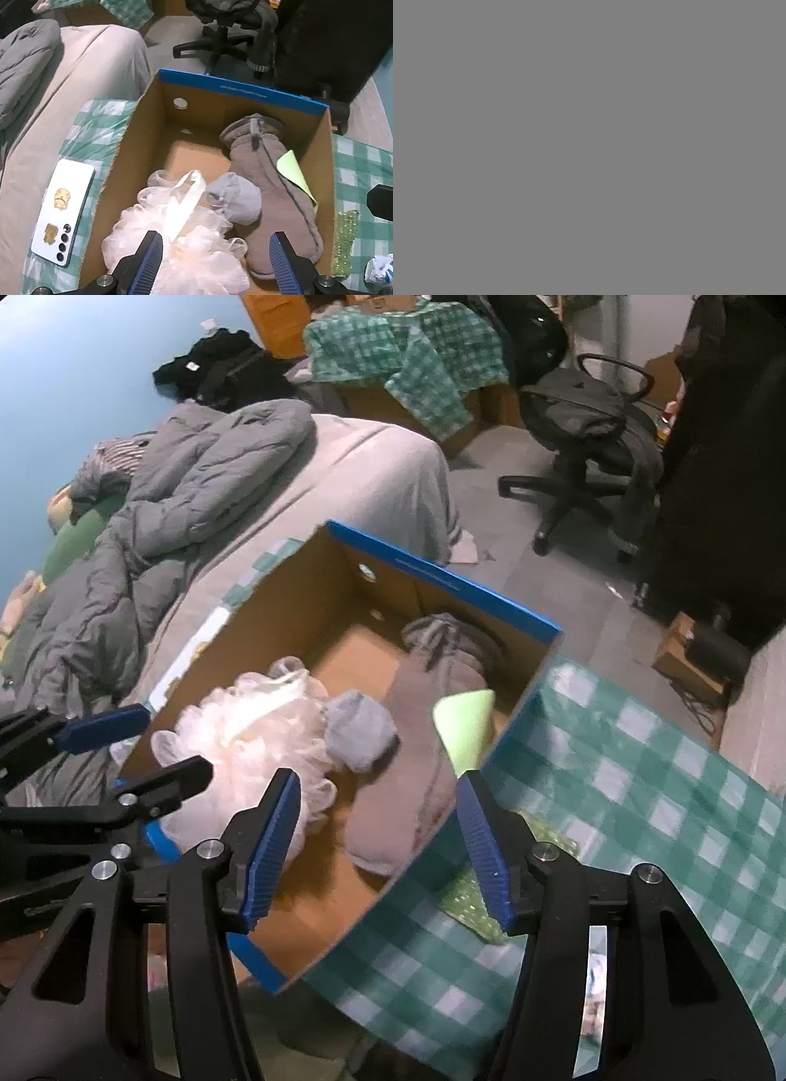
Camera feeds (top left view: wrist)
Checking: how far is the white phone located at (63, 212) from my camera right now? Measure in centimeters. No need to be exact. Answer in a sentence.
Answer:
The range from the camera to the white phone located at (63, 212) is 27 cm.
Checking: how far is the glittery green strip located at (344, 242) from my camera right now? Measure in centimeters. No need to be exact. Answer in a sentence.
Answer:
The range from the camera to the glittery green strip located at (344, 242) is 28 cm.
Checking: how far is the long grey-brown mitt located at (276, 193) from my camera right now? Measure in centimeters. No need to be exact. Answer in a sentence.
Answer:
The range from the camera to the long grey-brown mitt located at (276, 193) is 25 cm.
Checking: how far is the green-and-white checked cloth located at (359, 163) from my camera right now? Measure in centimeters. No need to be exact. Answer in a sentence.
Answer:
The range from the camera to the green-and-white checked cloth located at (359, 163) is 34 cm.
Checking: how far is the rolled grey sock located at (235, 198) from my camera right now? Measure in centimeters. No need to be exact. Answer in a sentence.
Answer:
The range from the camera to the rolled grey sock located at (235, 198) is 23 cm.
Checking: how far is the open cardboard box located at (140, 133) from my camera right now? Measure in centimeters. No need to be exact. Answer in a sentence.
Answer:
The range from the camera to the open cardboard box located at (140, 133) is 25 cm.
